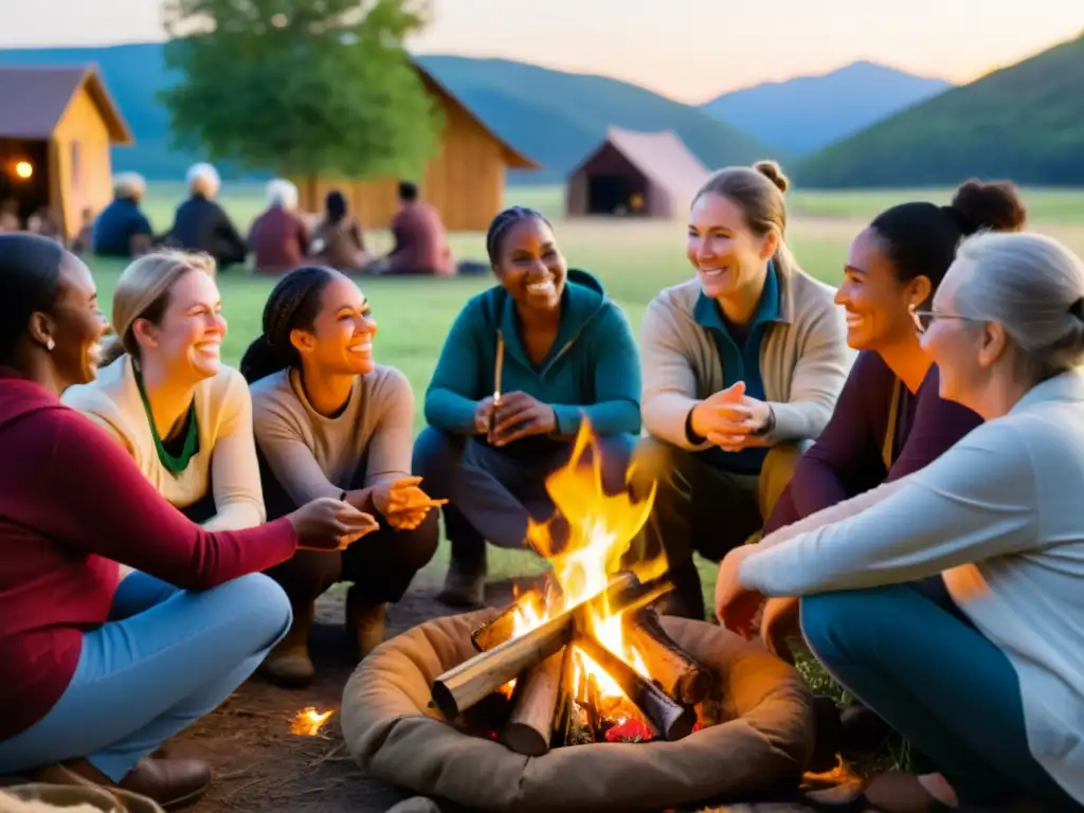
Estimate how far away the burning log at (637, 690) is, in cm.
295.3
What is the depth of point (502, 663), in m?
2.939
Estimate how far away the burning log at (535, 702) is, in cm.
289.1
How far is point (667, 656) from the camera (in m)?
3.087
